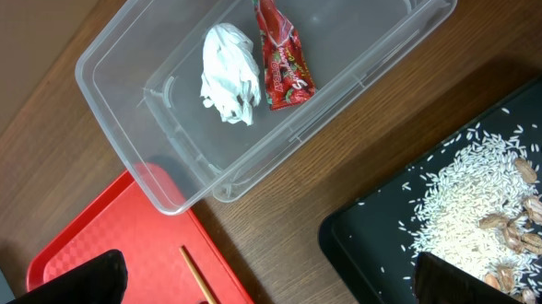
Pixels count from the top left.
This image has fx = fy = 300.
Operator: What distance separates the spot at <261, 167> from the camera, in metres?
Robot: Roughly 0.334 metres
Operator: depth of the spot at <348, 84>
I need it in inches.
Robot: Roughly 9.3 inches
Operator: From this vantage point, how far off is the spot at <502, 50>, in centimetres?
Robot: Roughly 27.3 centimetres
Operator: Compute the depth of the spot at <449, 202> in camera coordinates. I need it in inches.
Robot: Roughly 11.1 inches
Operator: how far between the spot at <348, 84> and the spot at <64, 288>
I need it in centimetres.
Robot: Roughly 21.9 centimetres
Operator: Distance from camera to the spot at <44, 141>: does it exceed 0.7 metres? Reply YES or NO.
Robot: NO
